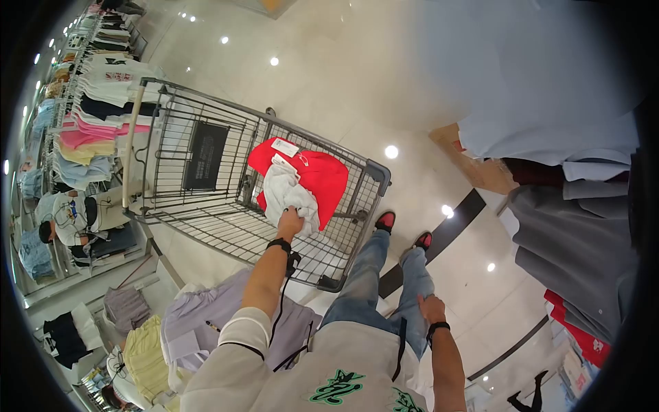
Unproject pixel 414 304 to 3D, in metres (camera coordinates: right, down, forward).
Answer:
(0.302, 0.341, 0.599)

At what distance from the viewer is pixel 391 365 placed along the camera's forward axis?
0.390 metres

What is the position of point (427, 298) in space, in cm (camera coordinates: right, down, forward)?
(34.8, 32.4, 59.6)

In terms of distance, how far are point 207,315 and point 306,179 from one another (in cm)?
59.5

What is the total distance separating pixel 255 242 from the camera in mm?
652

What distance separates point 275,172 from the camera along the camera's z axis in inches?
30.00

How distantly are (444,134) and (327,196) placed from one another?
585mm

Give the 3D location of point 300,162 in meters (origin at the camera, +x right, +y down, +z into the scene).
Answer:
(-0.086, -0.146, 0.761)

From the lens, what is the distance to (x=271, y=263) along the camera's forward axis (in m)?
0.422

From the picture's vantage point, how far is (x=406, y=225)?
3.814 ft

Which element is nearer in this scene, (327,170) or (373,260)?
(327,170)

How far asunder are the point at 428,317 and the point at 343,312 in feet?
0.920

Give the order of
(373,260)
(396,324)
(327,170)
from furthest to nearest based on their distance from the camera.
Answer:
1. (373,260)
2. (327,170)
3. (396,324)

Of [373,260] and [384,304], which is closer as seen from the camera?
[373,260]

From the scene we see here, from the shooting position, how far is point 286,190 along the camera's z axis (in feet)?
2.415

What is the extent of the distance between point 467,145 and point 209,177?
87.1cm

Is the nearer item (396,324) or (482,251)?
(396,324)

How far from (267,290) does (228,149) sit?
60.5 cm

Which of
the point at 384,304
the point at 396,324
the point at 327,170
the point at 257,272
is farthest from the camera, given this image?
the point at 384,304

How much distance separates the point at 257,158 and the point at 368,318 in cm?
71.2

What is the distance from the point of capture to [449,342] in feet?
1.242

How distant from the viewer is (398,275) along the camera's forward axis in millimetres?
1231

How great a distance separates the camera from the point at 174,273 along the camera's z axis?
174.0cm
